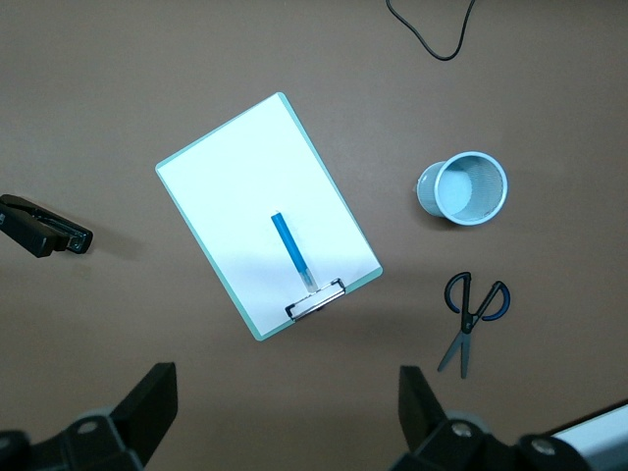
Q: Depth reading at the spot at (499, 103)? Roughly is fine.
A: 55 cm
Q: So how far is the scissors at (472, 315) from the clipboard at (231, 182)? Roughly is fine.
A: 41 cm
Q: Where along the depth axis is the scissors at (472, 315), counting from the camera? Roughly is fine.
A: 57 cm
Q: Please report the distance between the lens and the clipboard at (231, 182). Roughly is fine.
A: 57 cm
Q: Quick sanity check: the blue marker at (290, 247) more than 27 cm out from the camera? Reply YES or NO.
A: YES
